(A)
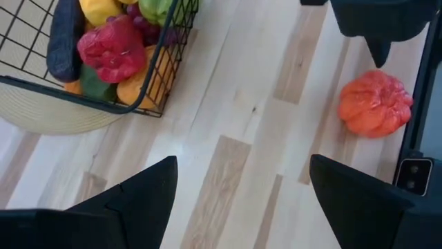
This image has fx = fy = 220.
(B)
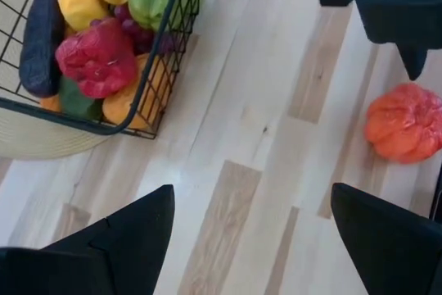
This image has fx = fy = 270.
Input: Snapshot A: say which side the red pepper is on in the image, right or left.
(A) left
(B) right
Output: (A) left
